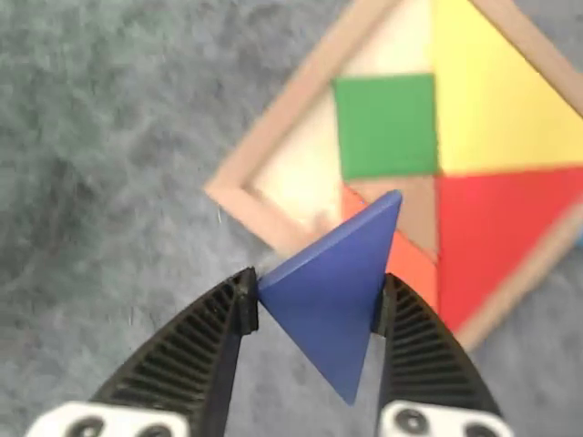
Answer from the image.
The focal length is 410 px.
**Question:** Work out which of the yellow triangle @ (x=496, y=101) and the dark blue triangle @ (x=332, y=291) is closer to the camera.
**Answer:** The dark blue triangle

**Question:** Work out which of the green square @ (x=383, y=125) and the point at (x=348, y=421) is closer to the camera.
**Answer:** The green square @ (x=383, y=125)

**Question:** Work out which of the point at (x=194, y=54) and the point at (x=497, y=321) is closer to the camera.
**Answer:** The point at (x=194, y=54)

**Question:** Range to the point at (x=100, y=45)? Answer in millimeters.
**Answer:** 153 mm

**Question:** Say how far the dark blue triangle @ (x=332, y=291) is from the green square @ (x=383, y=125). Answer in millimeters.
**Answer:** 73 mm

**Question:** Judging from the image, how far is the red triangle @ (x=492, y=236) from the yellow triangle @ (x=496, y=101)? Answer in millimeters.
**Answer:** 52 mm

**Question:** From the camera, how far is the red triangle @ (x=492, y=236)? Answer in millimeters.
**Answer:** 165 mm

